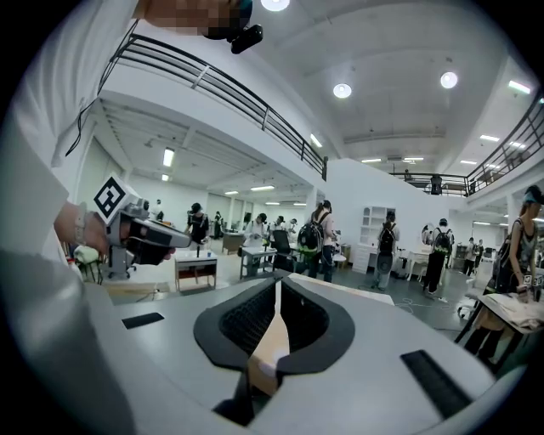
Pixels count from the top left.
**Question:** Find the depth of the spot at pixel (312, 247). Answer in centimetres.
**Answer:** 156.4 centimetres

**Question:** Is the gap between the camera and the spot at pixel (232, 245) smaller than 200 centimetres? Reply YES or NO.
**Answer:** NO

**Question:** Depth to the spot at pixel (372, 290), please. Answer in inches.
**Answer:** 77.3 inches

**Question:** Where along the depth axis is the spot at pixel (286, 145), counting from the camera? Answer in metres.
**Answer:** 3.114 metres

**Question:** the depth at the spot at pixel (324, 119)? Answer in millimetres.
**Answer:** 4233 millimetres

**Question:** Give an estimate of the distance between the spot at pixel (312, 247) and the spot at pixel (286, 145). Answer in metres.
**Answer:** 2.748 metres

